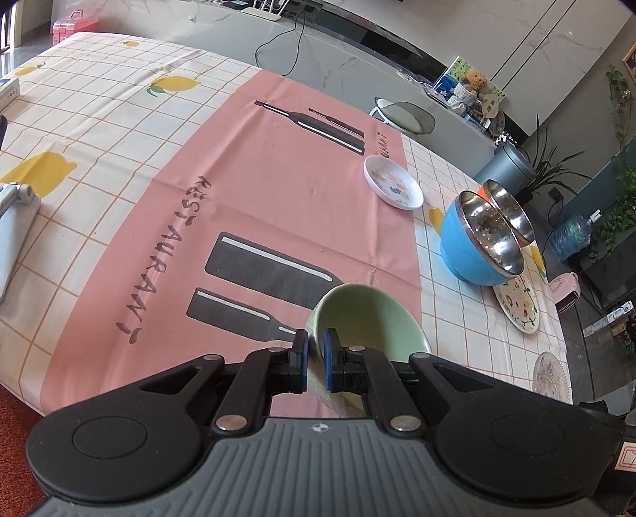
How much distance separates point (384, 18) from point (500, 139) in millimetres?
991

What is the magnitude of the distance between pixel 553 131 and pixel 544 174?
0.335 m

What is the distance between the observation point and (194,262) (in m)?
0.221

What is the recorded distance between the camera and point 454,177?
0.539 metres

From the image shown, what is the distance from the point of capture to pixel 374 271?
297 mm

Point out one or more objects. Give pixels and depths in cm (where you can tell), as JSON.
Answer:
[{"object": "patterned glass plate", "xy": [552, 372]}, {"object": "blue steel-lined bowl", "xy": [482, 238]}, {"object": "white stand", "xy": [15, 222]}, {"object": "small white sticker dish", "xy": [393, 182], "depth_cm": 40.1}, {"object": "pink runner", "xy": [258, 191], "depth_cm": 29.0}, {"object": "fruit-painted plate", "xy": [516, 304], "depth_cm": 39.0}]

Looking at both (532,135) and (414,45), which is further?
(532,135)

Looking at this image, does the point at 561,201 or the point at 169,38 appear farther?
the point at 561,201

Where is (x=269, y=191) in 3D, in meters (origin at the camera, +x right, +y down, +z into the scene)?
(-0.051, -0.076, 0.295)

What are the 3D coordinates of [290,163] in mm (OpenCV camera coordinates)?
(-33, -120, 334)

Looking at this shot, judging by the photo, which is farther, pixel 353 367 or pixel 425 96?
pixel 425 96

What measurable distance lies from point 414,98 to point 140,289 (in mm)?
1564

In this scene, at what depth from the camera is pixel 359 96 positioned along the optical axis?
1.357 meters

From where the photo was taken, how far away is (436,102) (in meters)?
1.329

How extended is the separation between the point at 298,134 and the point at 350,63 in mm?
1195

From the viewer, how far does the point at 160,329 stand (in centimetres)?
18.3

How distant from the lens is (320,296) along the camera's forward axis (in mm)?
255

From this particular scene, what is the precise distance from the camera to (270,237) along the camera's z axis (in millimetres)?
266
